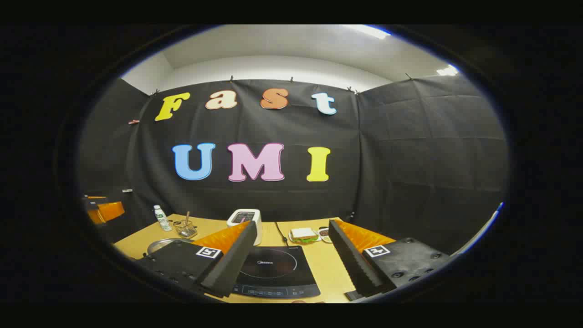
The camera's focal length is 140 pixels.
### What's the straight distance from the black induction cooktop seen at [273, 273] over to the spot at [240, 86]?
1307 mm

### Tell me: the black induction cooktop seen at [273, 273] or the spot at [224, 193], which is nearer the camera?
The black induction cooktop seen at [273, 273]

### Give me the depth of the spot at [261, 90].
836 mm

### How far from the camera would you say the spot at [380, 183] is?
849 mm

